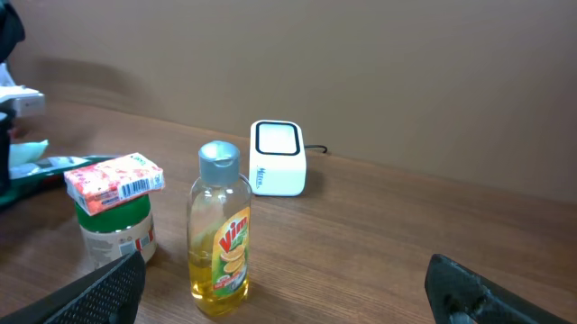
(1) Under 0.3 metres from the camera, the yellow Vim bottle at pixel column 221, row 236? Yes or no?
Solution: yes
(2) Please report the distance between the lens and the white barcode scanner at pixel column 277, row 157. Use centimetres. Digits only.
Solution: 45.8
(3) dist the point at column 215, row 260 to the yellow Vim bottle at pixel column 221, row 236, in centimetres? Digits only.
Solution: 2.4
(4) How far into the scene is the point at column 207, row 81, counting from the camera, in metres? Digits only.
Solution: 0.661
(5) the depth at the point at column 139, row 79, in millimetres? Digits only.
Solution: 716
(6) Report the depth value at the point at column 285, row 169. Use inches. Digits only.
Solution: 17.8
